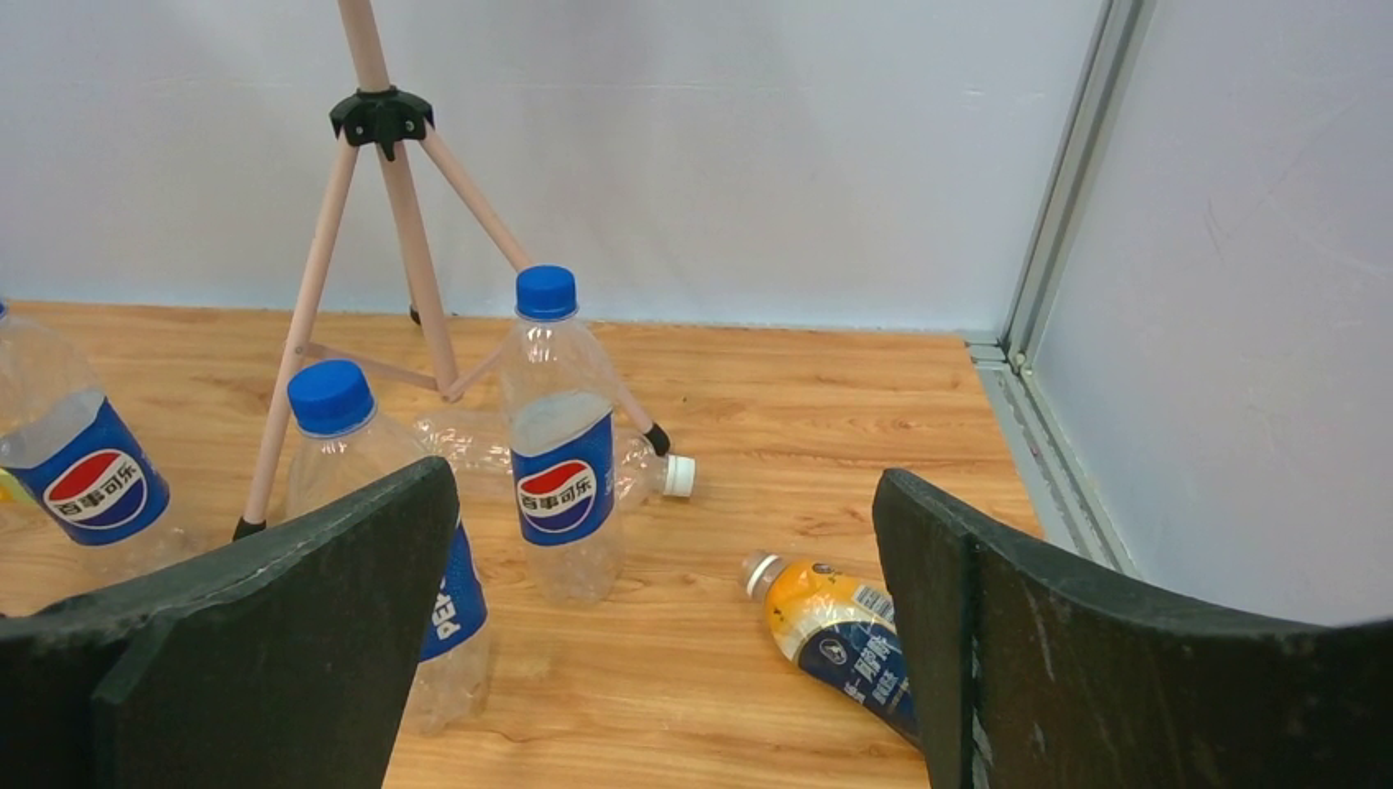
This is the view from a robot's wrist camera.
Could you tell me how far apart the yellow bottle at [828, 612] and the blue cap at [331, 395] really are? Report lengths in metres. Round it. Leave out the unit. 0.28
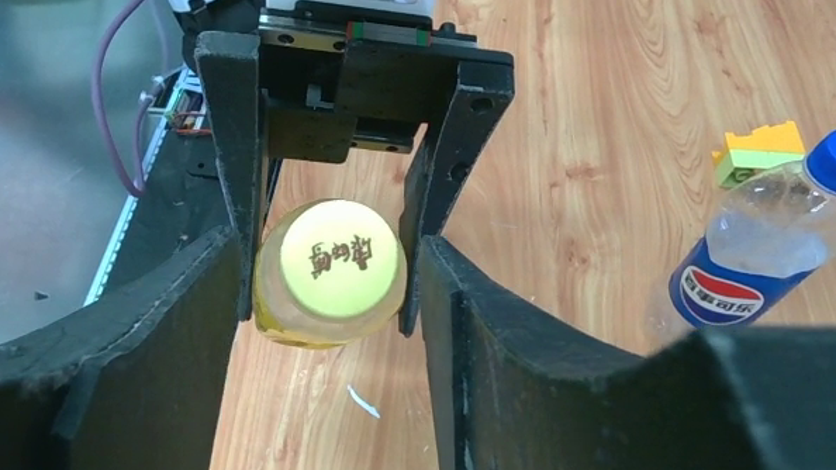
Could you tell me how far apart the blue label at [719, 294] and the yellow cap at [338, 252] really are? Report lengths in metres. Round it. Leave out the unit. 0.33
